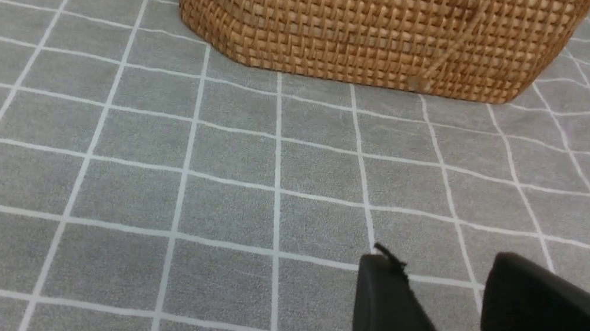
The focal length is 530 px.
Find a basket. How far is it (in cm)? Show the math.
Location: (385, 17)
Edge pixels: (183, 22), (580, 22)
Span in pixels = 580 - 183 = 397 px
True span ≈ 24.3 cm
Depth = focal length · true span / span in pixels = 530 · 24.3 / 397 = 32.4 cm
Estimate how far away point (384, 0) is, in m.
0.30
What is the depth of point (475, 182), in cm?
30.3
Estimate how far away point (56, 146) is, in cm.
25.9
